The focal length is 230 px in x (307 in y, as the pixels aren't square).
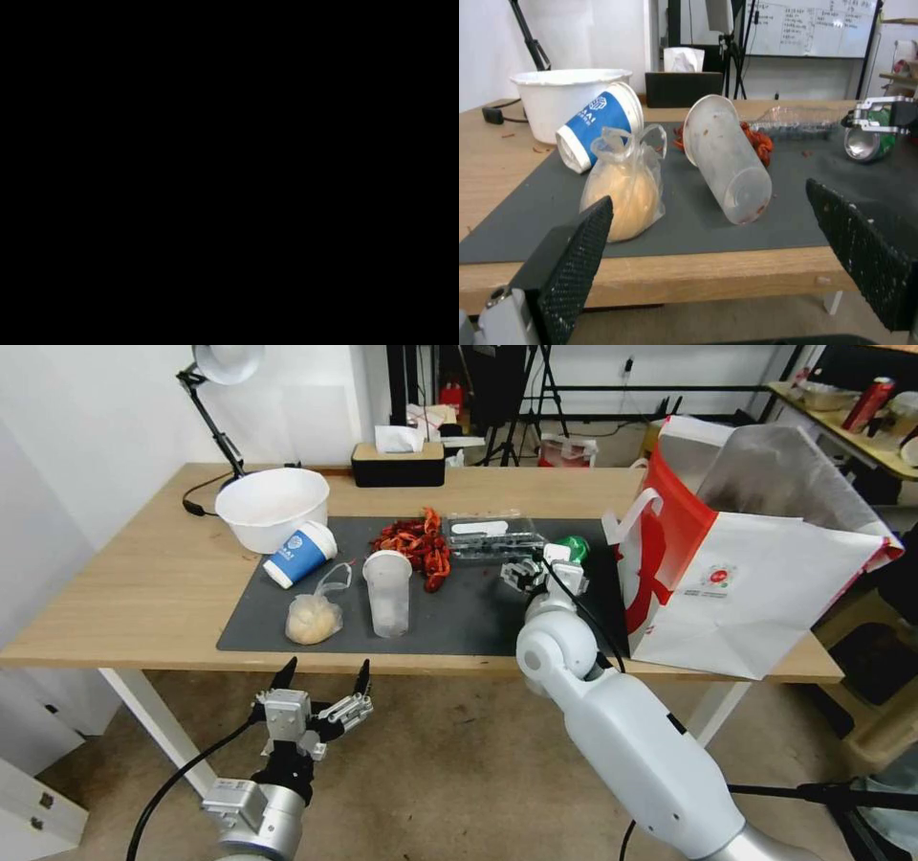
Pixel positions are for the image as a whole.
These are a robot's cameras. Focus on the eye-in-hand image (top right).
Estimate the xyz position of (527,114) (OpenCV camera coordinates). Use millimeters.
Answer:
(-292, -82, 424)

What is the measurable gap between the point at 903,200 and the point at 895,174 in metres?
0.08

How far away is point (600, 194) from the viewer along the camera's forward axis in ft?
0.73

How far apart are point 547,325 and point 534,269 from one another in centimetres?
1.4

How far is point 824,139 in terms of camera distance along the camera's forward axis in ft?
1.62

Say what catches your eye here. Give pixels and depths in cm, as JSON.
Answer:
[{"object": "blue-and-white paper cup", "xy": [596, 121], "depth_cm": 35.7}, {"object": "frosted cup", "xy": [726, 158], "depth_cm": 25.5}]

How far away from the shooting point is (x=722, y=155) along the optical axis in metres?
0.26

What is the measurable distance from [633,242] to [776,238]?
148mm

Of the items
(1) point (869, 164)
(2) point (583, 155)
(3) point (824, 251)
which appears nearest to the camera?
(3) point (824, 251)

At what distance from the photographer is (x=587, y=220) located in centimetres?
9.5

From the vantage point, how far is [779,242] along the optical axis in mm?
238

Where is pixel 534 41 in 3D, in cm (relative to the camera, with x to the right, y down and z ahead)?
(-40.3, -26.3, 61.0)

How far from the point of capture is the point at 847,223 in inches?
3.49

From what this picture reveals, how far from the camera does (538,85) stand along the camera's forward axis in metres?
0.38

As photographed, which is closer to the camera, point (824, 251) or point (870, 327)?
point (824, 251)

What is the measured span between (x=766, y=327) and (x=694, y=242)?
1.02 metres

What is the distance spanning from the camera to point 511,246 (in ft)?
0.75

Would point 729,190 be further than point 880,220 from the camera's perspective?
Yes
